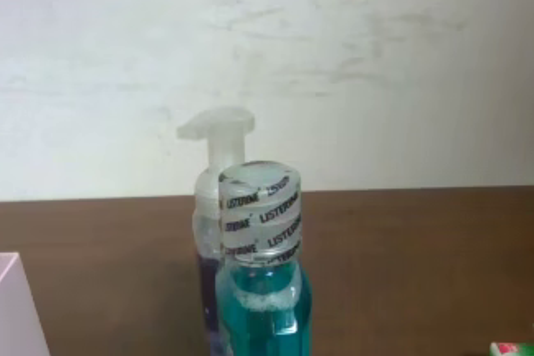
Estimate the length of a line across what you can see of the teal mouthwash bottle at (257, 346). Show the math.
Physical size ≈ 3.3 cm
Opposite edges: (225, 346), (309, 346)
Apparent size = 309 - 225 = 84 px
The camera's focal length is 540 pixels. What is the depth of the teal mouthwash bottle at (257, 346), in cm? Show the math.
Distance from the camera = focal length · physical size / apparent size = 540 · 3.3 / 84 = 21.2 cm
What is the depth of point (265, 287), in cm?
20.4
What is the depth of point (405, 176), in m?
0.65
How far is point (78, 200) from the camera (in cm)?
61.2
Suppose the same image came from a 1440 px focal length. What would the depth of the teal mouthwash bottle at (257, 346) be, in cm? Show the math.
Distance from the camera = focal length · physical size / apparent size = 1440 · 3.3 / 84 = 56.6 cm
